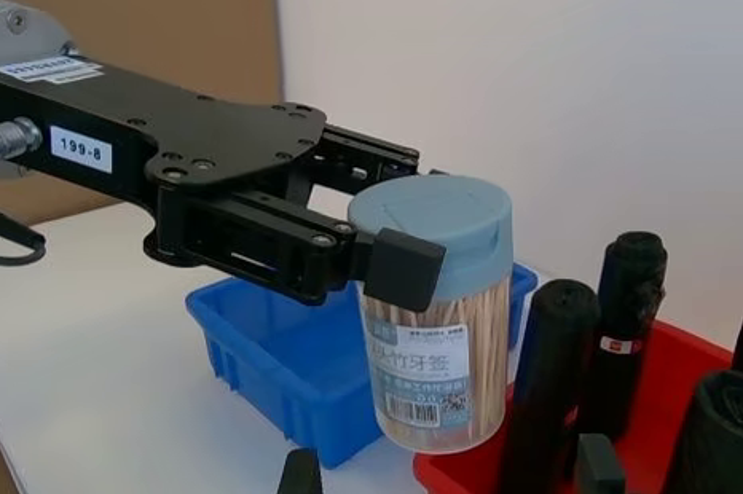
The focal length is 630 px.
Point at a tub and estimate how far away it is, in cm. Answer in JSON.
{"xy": [437, 319], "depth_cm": 18.0}
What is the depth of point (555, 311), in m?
0.324
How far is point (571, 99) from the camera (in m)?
0.586
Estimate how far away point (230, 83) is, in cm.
85.8
